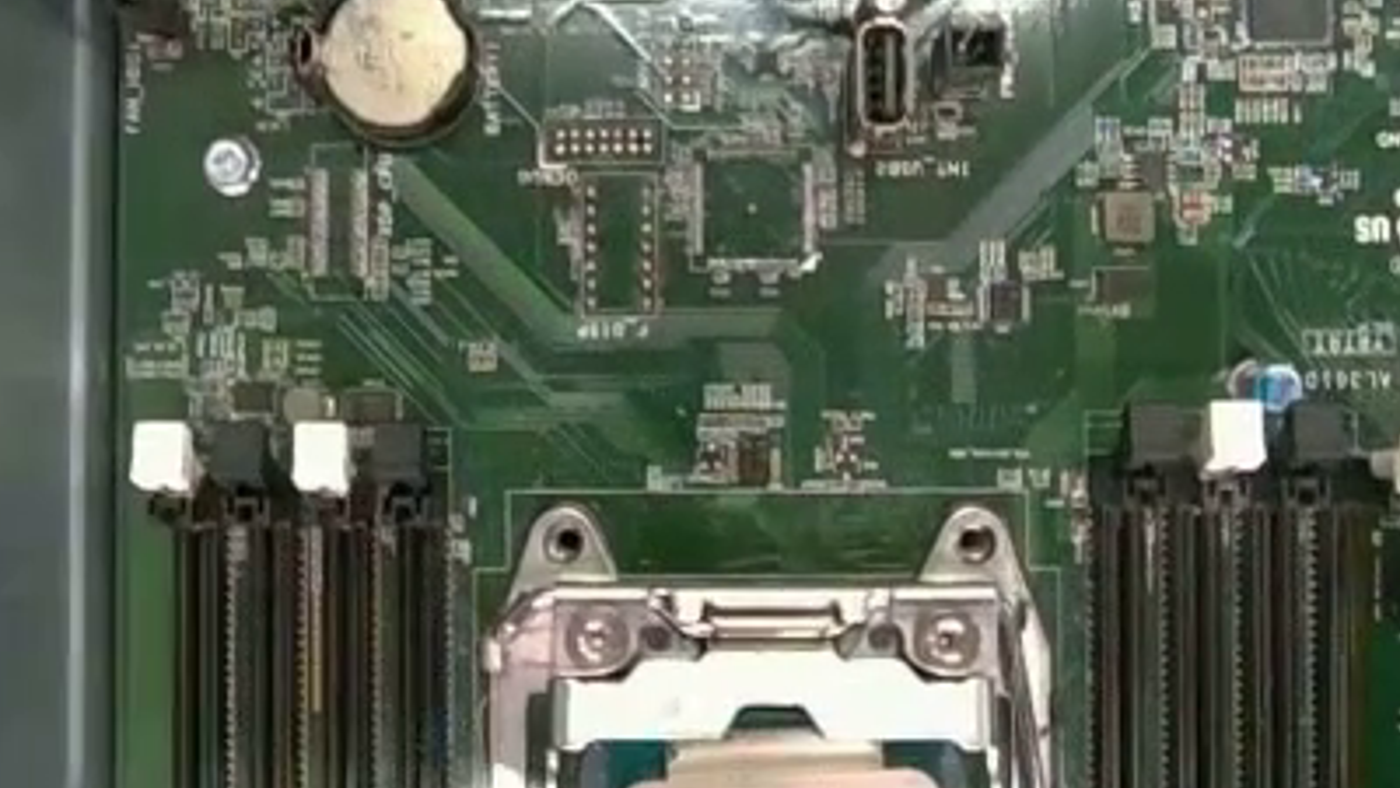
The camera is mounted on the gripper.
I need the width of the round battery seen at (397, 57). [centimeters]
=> 2.2
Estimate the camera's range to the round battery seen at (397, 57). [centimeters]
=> 18.7
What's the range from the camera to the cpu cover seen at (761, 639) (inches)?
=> 7.3
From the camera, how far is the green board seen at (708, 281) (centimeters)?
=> 19.1
